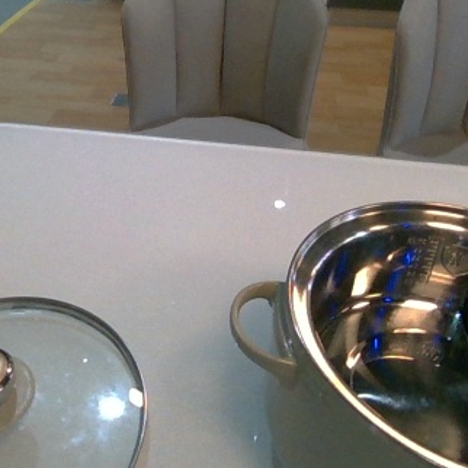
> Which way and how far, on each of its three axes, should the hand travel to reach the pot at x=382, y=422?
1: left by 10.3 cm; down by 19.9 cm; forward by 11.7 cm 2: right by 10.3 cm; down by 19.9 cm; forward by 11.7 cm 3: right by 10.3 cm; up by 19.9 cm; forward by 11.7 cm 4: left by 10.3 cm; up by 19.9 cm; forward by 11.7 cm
2
